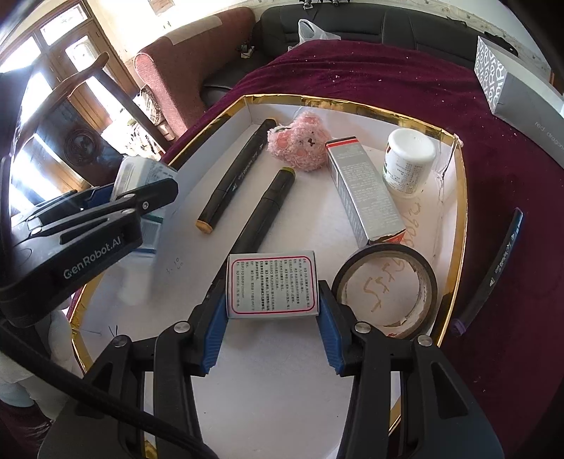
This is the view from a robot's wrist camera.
<question>Where in the image can you see a black tape roll?</question>
<answer>(386,286)</answer>
<question>Locate a white bottle with one point.</question>
<answer>(409,162)</answer>
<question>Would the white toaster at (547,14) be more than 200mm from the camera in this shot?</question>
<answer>White toaster not visible</answer>
<question>Find the pink plush toy and give the pixel.</question>
<answer>(300,141)</answer>
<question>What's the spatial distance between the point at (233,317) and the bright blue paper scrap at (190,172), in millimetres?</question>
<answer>Not found</answer>
<question>Is there a small white box in view?</question>
<answer>Yes</answer>
